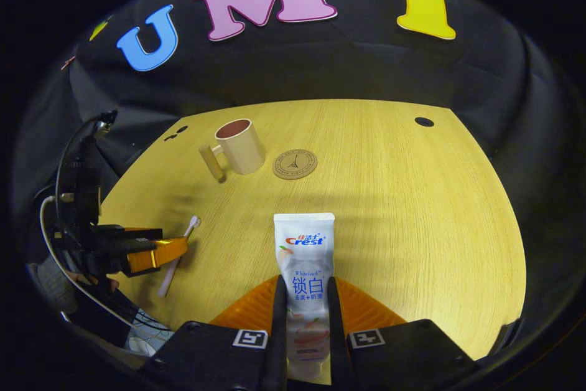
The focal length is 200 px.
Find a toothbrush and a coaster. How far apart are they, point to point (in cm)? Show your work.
Toothbrush: pixel (167, 280), depth ≈ 25.7 cm
Coaster: pixel (295, 164), depth ≈ 40.6 cm
Difference in the image plane ≈ 32.6 cm
Depth difference = 40.6 - 25.7 = 14.9 cm
Distance = √(difference in the image plane² + depth difference²) = √(32.6² + 14.9²) = 35.8 cm
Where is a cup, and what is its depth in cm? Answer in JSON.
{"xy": [239, 144], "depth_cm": 35.6}
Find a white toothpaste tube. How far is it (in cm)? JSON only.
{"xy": [304, 263], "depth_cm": 13.2}
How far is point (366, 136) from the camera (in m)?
0.450
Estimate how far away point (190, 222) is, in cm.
33.4
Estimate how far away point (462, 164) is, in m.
0.338
